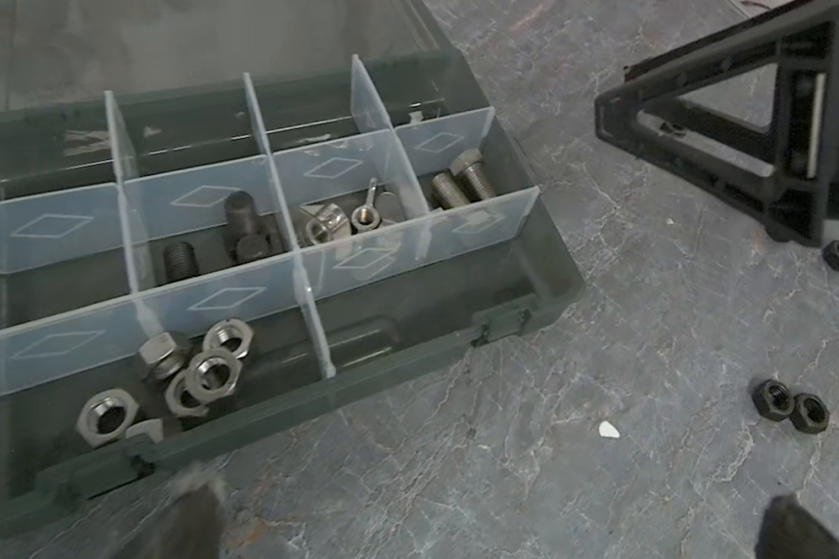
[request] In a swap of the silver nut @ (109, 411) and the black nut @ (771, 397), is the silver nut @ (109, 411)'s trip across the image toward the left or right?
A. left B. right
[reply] B.
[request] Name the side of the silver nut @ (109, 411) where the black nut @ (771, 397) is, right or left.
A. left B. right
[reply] B.
